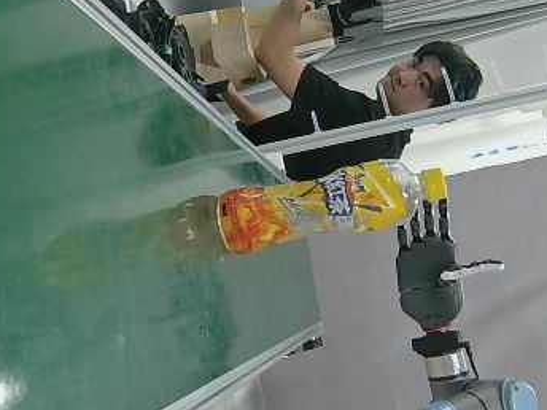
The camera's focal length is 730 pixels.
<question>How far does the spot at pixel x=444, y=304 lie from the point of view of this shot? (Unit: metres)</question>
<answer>1.3 m.</answer>
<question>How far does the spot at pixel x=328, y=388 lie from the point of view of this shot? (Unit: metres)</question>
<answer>1.7 m.</answer>
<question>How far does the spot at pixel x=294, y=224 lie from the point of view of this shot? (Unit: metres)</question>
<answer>0.8 m.</answer>
